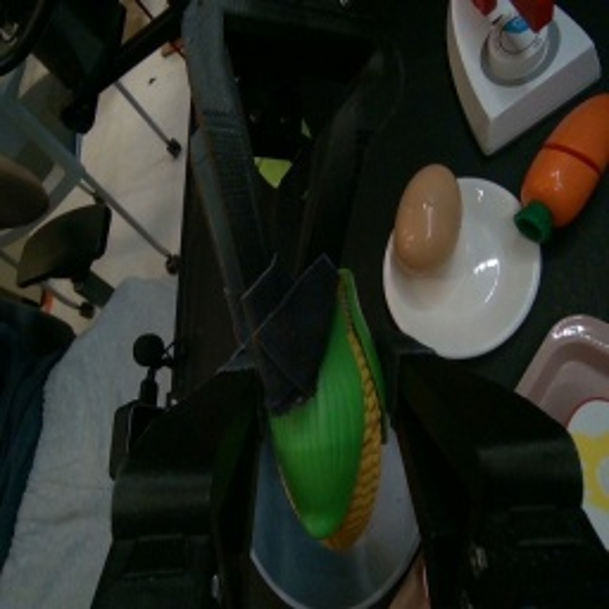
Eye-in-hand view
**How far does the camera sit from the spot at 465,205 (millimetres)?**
260mm

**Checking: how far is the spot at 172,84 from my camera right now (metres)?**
2.020m

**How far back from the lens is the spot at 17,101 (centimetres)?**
112.9cm

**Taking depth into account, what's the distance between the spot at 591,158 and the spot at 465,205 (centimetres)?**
7.2cm

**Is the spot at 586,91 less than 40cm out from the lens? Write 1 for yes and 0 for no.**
1

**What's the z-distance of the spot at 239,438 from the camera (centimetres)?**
9.4cm

